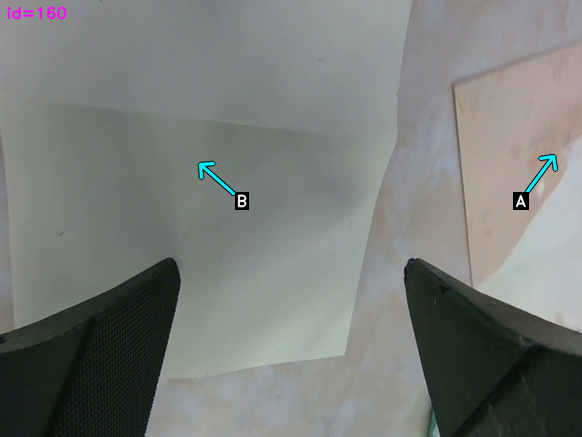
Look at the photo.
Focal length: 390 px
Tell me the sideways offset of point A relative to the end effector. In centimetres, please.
Best guess: 14.3 cm right.

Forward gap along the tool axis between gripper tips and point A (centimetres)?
About 8.2 cm along the axis.

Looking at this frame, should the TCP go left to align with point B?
Yes.

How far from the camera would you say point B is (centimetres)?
About 14.6 cm from the camera.

